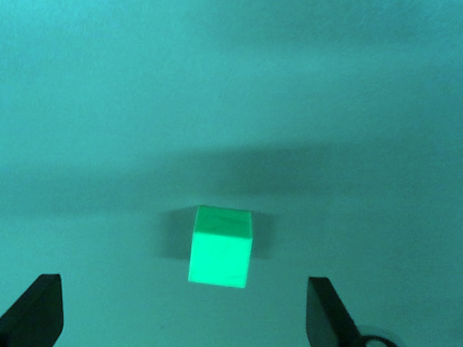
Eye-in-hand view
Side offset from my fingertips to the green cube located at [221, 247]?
right 0.016 meters

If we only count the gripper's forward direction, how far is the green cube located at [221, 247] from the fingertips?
0.067 meters

